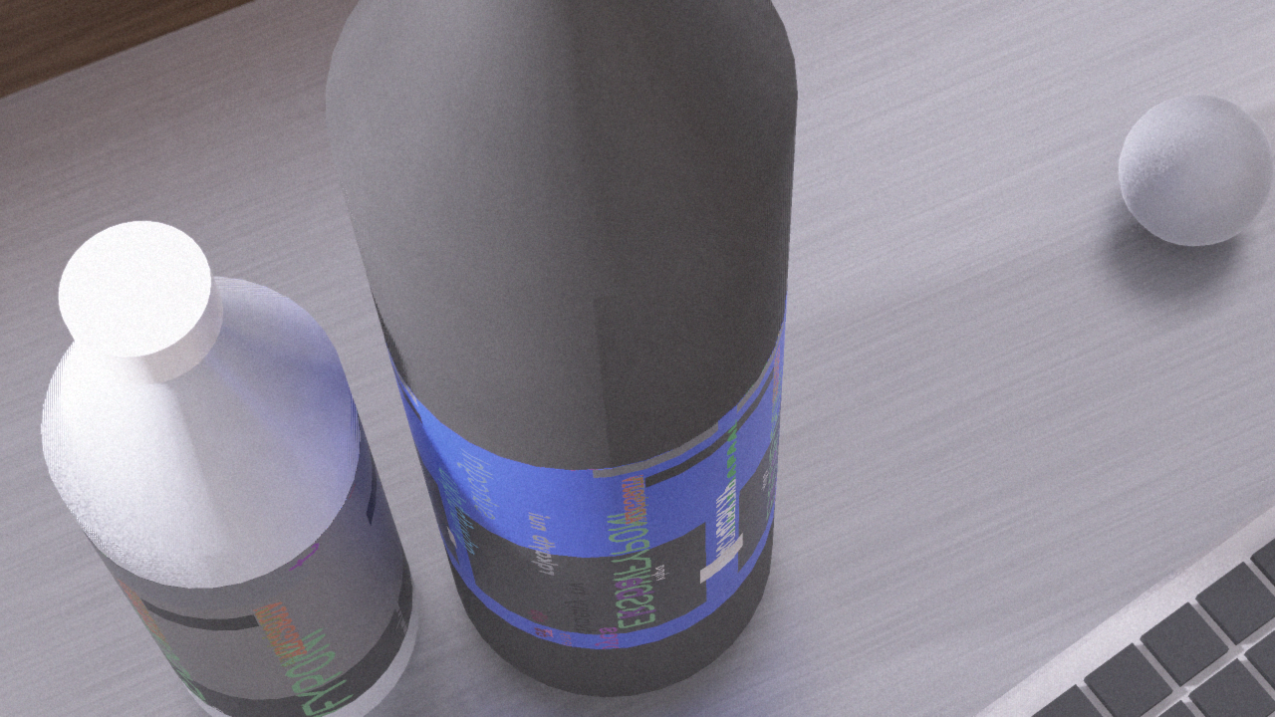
Depth to point [1220, 700], please. -> 24.1in.
How much distance separates the camera from the ball seen at [1196, 169]? -> 25.7in.
When you look at this photo, can you tell me which of the two, point [867, 655] or the bottle seen at [226, 481], is positioned farther away from the camera that took it? -> Point [867, 655].
Could you check if point [1048, 549] is closer to the camera than 33in? (yes/no) -> Yes.
